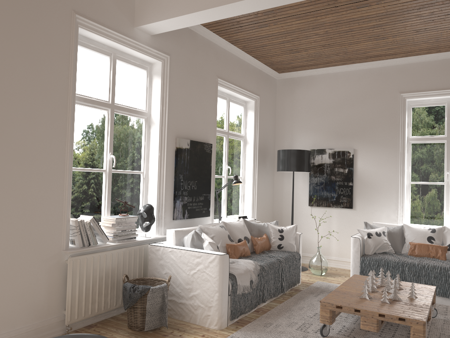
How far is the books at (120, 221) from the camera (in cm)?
372.0
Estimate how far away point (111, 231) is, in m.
3.71
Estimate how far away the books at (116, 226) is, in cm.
373.0
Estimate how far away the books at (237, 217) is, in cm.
559.7
